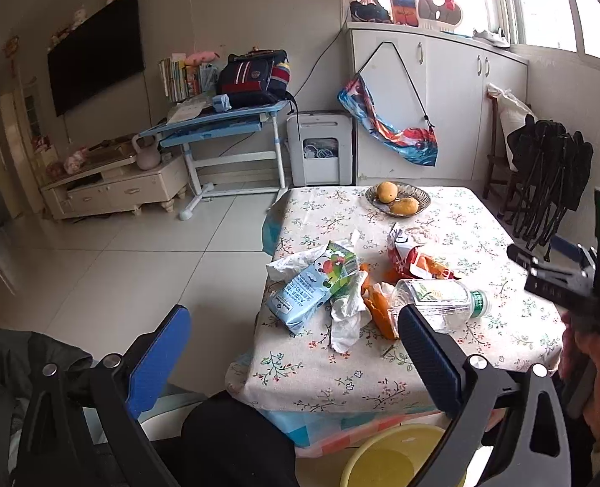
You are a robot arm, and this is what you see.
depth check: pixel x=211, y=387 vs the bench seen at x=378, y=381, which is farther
pixel x=211, y=387

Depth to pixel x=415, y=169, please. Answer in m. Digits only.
1.382

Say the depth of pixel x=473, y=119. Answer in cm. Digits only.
113.7

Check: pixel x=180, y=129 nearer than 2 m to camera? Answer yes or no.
yes

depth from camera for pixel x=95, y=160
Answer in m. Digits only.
1.442

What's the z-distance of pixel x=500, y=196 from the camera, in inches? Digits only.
46.5

